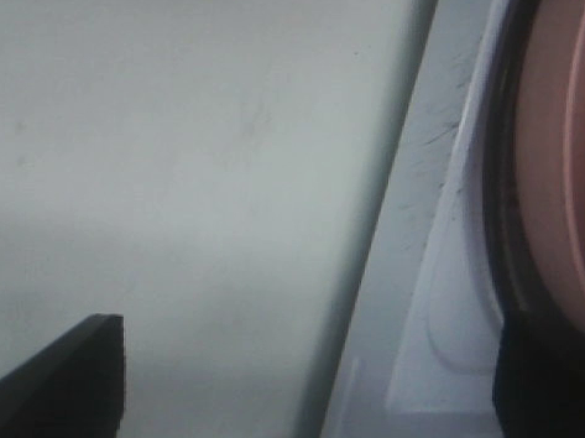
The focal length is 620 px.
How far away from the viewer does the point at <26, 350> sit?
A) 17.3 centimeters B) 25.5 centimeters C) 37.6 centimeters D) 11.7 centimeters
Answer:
A) 17.3 centimeters
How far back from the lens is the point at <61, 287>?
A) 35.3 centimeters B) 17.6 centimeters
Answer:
B) 17.6 centimeters
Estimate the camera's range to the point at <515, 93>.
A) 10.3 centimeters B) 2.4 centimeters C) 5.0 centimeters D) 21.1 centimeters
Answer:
D) 21.1 centimeters
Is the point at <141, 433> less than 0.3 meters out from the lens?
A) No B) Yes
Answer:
B) Yes
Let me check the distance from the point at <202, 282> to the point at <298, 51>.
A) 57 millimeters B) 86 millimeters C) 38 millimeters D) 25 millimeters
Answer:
B) 86 millimeters
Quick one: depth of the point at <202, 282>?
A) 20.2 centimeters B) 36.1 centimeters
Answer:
A) 20.2 centimeters
